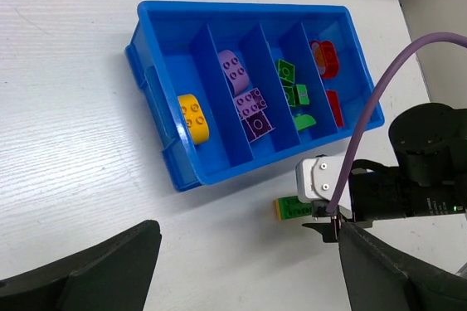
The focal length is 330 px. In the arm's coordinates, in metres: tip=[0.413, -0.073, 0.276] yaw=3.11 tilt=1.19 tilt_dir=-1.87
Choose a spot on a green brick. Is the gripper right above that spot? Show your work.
Green brick: pixel (290, 207)
Spot straight below the gripper: (125, 250)
Error right in the image ≈ 0.212 m
Error up in the image ≈ 0.066 m
Image right, in the arm's axes = (cos(yaw), sin(yaw)) = (cos(3.11), sin(3.11)) = (-1.000, 0.032)
Image up, in the arm's axes = (-sin(yaw), cos(yaw)) = (-0.032, -1.000)
Move = error right · image right + error up · image up = 0.212 · (-1.000, 0.032) + 0.066 · (-0.032, -1.000) = (-0.214, -0.059) m
New position = tip + move = (0.413, -0.073) + (-0.214, -0.059) = (0.199, -0.132) m
Distance to move = √((-0.214)² + (-0.059)²) = 0.222 m
Lined up (within 0.02 m)? 0.222 ≥ 0.02, so no
